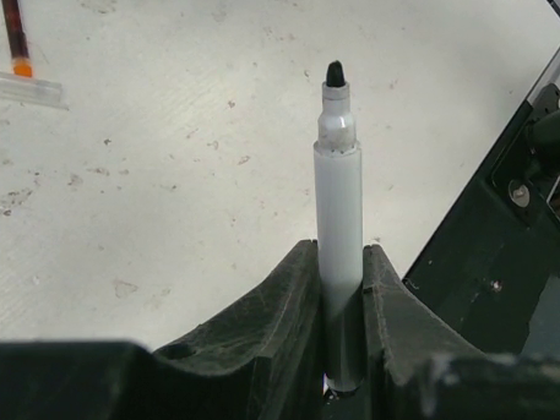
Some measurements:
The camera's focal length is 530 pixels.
**Question:** Between the point at (547, 142) and the pale grey-white stick pen seen at (338, 186), which is further from where the shot was taken? Answer in a sentence.
**Answer:** The point at (547, 142) lies farther out.

**Question:** Between the point at (77, 261) and the point at (545, 172), which is further from where the shot was taken? Answer in a sentence.
**Answer:** The point at (545, 172) lies farther out.

**Question:** Between the point at (191, 38) and the point at (278, 316), which is further from where the shot was taken? Answer in a sentence.
**Answer:** The point at (191, 38) lies farther out.

